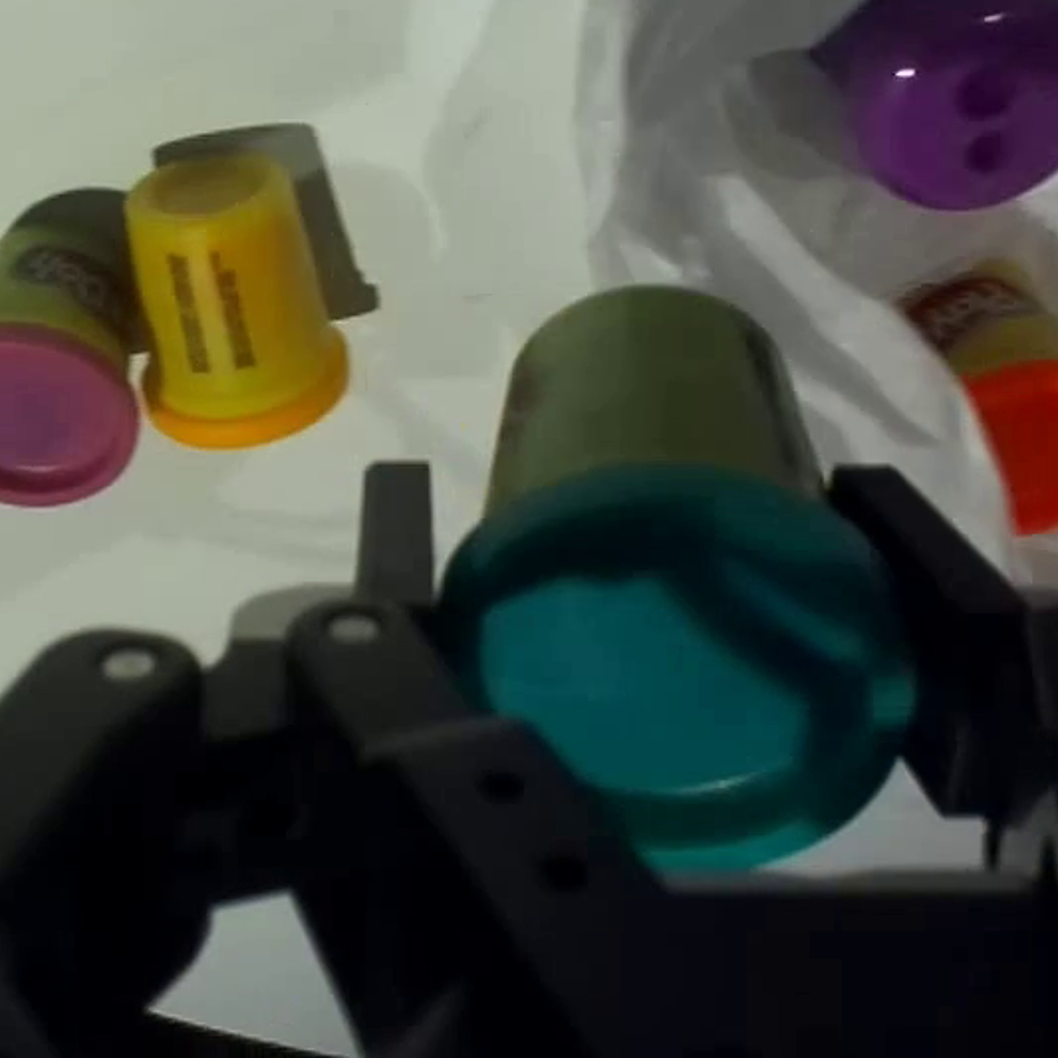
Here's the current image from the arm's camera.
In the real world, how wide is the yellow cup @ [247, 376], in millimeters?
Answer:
40mm
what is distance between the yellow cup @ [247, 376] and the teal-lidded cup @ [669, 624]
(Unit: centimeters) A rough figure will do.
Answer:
20cm
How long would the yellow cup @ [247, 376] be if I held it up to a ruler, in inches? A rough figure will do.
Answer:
3in
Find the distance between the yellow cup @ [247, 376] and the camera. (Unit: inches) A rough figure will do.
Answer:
13in
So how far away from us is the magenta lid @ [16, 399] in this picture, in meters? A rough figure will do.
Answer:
0.32m
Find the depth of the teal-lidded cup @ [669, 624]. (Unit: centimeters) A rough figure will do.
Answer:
14cm
